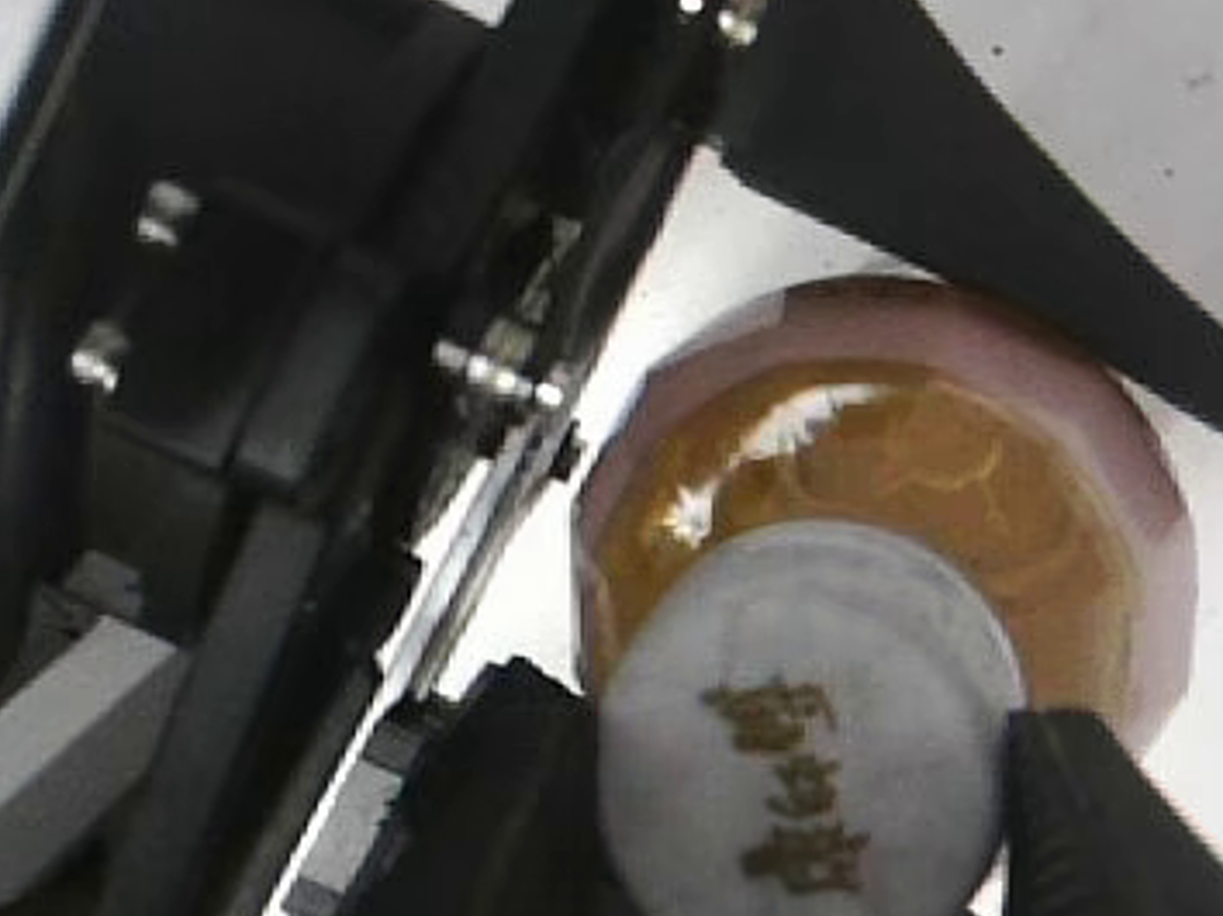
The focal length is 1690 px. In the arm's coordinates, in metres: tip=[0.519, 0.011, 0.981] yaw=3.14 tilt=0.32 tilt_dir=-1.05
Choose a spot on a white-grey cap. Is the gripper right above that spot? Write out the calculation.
White-grey cap: at (799, 772)
Going straight down, the gripper lands at: (807, 841)
Offset right in the picture ≈ 0.002 m
Offset up in the picture ≈ 0.009 m
Picture right, in the arm's axes = (cos(yaw), sin(yaw)) = (cos(3.14), sin(3.14)) = (-1.000, 0.002)
Picture up, in the arm's axes = (-sin(yaw), cos(yaw)) = (-0.002, -1.000)
Move = offset right × picture right + offset up × picture up = 0.002 × (-1.000, 0.002) + 0.009 × (-0.002, -1.000) = (-0.002, -0.009) m
Goal = tip + move = (0.519, 0.011) + (-0.002, -0.009) = (0.517, 0.002) m
Distance to move = √((-0.002)² + (-0.009)²) = 0.009 m
Lined up (within 0.02 m)? 0.009 < 0.02, so yes
